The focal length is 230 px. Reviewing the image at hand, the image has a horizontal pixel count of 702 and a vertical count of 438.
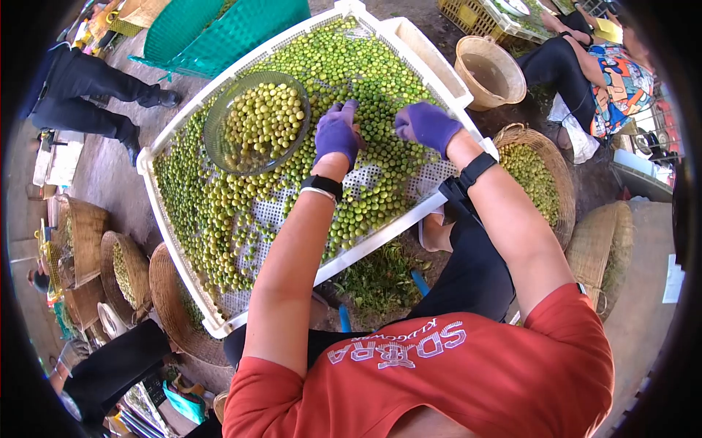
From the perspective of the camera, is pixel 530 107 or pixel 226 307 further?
pixel 530 107

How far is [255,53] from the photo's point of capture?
0.446 m

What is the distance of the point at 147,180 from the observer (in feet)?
1.487

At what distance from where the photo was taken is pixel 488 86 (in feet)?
2.133

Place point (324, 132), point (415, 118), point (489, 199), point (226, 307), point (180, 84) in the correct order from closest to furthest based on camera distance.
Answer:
point (489, 199) → point (415, 118) → point (324, 132) → point (226, 307) → point (180, 84)

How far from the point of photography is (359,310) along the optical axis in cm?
77.5

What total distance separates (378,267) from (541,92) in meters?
1.210

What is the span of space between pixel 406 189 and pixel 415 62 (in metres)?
0.310

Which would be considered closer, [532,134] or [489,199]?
[489,199]

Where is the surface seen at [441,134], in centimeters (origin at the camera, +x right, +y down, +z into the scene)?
(13.9, -11.9, 29.9)

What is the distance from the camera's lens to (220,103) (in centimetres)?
42.7

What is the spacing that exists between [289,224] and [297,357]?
0.599 feet

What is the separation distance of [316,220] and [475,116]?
0.820 m

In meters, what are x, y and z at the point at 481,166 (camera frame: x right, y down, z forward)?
(0.184, -0.067, 0.266)

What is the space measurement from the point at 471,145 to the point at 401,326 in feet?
0.943

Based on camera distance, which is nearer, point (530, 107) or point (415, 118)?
point (415, 118)

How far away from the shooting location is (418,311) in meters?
0.469

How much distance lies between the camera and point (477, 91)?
610 mm

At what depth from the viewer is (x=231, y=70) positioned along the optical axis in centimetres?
44.5

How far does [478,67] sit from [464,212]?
72.9 cm

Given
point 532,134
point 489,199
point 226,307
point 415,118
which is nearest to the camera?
point 489,199

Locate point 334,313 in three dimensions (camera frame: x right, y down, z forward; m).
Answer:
(-0.056, 0.376, 0.789)

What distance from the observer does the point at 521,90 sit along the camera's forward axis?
0.552 meters
